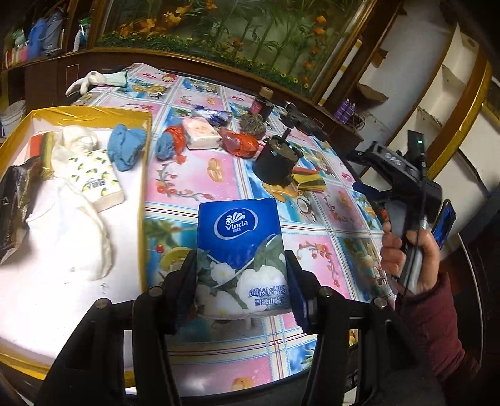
In reality, the blue Vinda tissue pack at (241,250) is 5cm wide.
The camera is separated from the lemon-print tissue pack at (97,178) by 15cm.
Comparing the blue cloth with the blue Vinda tissue pack at (241,250), the nearer to the camera is the blue Vinda tissue pack.
